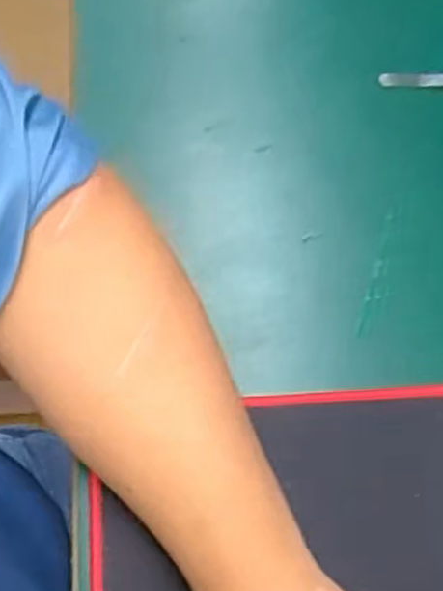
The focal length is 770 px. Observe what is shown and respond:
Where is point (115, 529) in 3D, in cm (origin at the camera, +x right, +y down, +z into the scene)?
(-5.2, 11.5, 37.4)

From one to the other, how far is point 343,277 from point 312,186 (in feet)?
0.19

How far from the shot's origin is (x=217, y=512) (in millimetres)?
327

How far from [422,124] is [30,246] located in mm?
254

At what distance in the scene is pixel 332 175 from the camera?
0.46 meters

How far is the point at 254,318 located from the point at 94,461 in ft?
0.40

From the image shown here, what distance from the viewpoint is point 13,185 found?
33.7 centimetres

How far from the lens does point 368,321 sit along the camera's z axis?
428 millimetres

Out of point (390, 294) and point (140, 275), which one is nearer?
point (140, 275)

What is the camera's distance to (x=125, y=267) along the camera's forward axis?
362 mm

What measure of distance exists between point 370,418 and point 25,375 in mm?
176

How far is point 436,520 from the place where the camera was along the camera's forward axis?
388mm

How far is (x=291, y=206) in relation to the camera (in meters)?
0.45

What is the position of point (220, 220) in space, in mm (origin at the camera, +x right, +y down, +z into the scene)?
(0, -42, 451)

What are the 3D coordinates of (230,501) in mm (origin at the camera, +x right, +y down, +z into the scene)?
(4, 90, 331)

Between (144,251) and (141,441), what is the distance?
0.294 ft

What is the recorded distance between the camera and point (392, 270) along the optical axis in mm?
443

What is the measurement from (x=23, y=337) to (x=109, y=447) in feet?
0.21

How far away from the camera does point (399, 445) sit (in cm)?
39.8

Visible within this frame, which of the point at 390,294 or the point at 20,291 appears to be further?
the point at 390,294

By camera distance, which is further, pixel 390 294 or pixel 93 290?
pixel 390 294
